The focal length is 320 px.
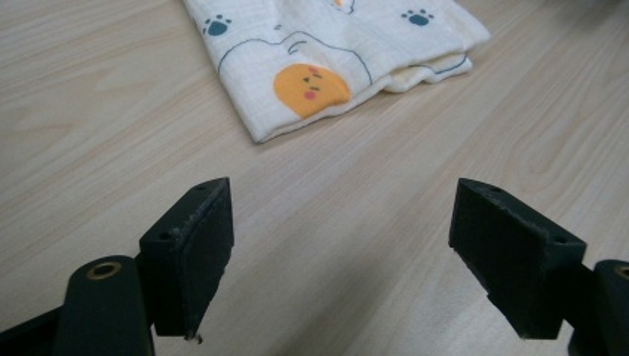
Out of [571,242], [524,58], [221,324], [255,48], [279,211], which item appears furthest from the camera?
[524,58]

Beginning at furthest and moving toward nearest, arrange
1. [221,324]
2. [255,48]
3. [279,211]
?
[255,48], [279,211], [221,324]

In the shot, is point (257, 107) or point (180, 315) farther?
point (257, 107)

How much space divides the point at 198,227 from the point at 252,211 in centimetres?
6.2

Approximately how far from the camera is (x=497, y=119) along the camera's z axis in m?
0.17

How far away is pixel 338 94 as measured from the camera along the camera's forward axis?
155mm

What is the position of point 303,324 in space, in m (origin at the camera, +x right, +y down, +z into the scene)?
(-0.003, 0.053, 0.115)

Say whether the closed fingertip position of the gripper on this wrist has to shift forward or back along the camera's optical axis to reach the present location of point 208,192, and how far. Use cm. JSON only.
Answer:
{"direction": "back", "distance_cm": 2.7}

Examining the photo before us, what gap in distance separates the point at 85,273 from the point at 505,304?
92 millimetres

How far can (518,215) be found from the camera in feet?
0.24

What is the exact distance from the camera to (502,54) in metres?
0.20

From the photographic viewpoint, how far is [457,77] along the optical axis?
0.617 feet

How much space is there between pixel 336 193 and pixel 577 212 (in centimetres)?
11.6

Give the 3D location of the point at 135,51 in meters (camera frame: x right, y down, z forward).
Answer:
(-0.095, -0.067, 0.170)

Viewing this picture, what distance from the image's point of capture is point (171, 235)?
0.07m

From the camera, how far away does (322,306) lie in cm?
11.9

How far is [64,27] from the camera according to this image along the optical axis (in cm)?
17.3

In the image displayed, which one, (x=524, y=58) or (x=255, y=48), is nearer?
(x=255, y=48)

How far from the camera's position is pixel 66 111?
5.80 inches

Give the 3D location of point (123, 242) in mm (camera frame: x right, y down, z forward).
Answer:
(-72, 25, 122)

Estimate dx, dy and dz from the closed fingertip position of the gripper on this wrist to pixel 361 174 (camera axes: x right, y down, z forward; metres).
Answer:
(0.011, -0.008, 0.036)

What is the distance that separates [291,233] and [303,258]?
11mm

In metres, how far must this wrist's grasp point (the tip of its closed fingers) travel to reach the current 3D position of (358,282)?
0.04

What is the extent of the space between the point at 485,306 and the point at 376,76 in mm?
112

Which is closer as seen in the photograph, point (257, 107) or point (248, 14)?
point (257, 107)

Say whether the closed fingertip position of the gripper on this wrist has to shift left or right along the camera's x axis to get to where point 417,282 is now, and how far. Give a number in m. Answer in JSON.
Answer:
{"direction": "right", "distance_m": 0.031}

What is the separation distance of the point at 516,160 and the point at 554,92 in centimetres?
6.5
